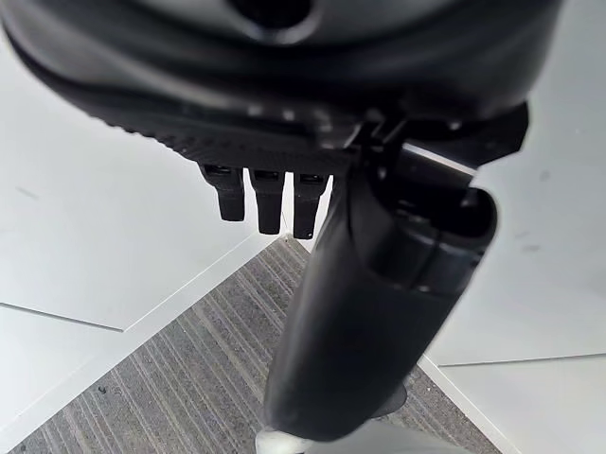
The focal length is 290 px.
Question: is the camera less than 10 inches away from point x=44, y=301
A: Yes B: No
Answer: B

Question: is the camera less than 13 inches away from point x=117, y=292
A: No B: Yes
Answer: A

Question: is the camera less than 10 inches away from point x=494, y=243
A: Yes B: No
Answer: A

